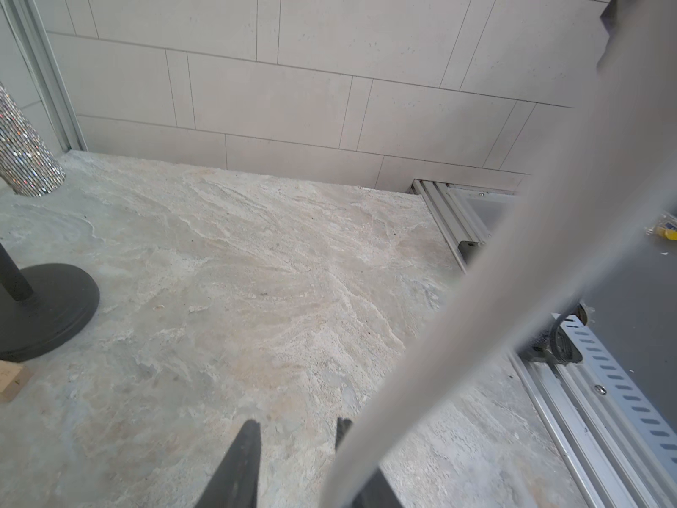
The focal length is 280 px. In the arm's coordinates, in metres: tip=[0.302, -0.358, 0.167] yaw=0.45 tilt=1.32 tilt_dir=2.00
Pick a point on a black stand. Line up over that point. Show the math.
Black stand: at (33, 309)
Spot straight below the gripper: below the image
Gap right in the image ≈ -0.249 m
Gap up in the image ≈ 0.146 m
Image right, in the arm's axes = (cos(yaw), sin(yaw)) = (cos(0.45), sin(0.45)) = (0.900, 0.435)
Image up, in the arm's axes = (-sin(yaw), cos(yaw)) = (-0.435, 0.900)
Move = gap right × image right + gap up × image up = -0.249 × (0.900, 0.435) + 0.146 × (-0.435, 0.900) = (-0.288, 0.023) m
Goal = tip + move = (0.302, -0.358) + (-0.288, 0.023) = (0.014, -0.335) m
Length of the move = √((-0.288)² + 0.023²) = 0.289 m
Lined up before moving (within 0.02 m)? 0.289 ≥ 0.02, so no
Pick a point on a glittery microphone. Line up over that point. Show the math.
Glittery microphone: at (10, 147)
Spot straight below the gripper: below the image
Gap right in the image ≈ -0.212 m
Gap up in the image ≈ 0.173 m
Image right, in the arm's axes = (cos(yaw), sin(yaw)) = (cos(0.45), sin(0.45)) = (0.900, 0.435)
Image up, in the arm's axes = (-sin(yaw), cos(yaw)) = (-0.435, 0.900)
Move = gap right × image right + gap up × image up = -0.212 × (0.900, 0.435) + 0.173 × (-0.435, 0.900) = (-0.266, 0.063) m
Goal = tip + move = (0.302, -0.358) + (-0.266, 0.063) = (0.036, -0.295) m
Length of the move = √((-0.266)² + 0.063²) = 0.273 m
Lined up before moving (within 0.02 m)? 0.273 ≥ 0.02, so no
